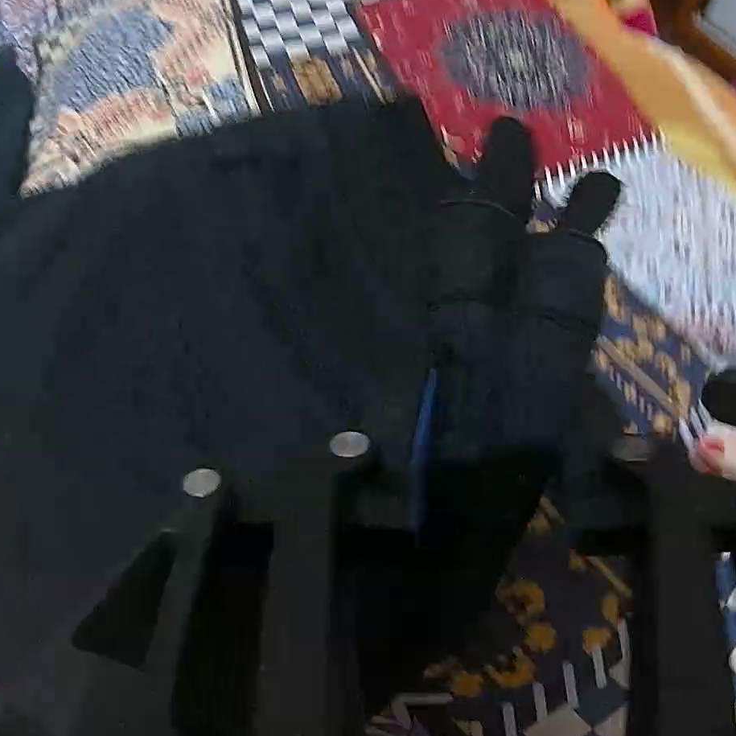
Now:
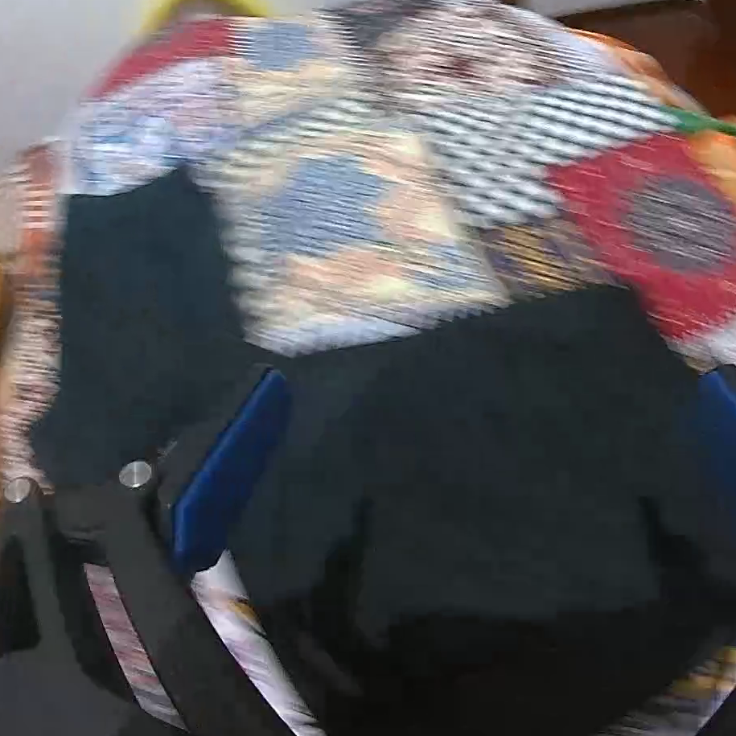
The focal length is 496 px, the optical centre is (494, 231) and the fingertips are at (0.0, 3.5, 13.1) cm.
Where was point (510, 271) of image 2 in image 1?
[281, 99]
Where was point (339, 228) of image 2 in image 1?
[115, 77]
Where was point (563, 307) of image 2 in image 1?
[310, 116]
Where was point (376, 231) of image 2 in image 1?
[151, 74]
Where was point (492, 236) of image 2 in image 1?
[283, 73]
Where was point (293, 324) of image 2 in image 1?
[39, 175]
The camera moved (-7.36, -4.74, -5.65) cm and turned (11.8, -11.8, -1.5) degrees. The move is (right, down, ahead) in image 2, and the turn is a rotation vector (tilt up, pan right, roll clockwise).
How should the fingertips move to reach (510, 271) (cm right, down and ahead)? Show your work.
Same point in image 1: (281, 99)
Lens distortion: too large to triangulate
Depth ≈ 36.9 cm
Right of the camera = (x − centre x) × depth ÷ focal length = (510 − 494) × 36.9 ÷ 496 = 1.2 cm
Down from the camera = (y − centre y) × depth ÷ focal length = (271 − 231) × 36.9 ÷ 496 = 3.0 cm
Offset = (right, down, depth) − fingertips = (1.2, 3.0, 36.9) − (0.0, 3.5, 13.1) = (1.2, -0.5, 23.8) cm
Is that point where the fingertips would close? no
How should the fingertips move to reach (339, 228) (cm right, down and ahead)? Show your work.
Same point in image 1: (115, 77)
Lens distortion: too large to triangulate
Depth ≈ 35.7 cm
Right of the camera ≈ -11.5 cm
Down from the camera ≈ -0.2 cm
Offset = (right, down, depth) − fingertips = (-11.5, -0.2, 35.7) − (0.0, 3.5, 13.1) = (-11.5, -3.7, 22.6) cm
Is that point where the fingertips would close? no
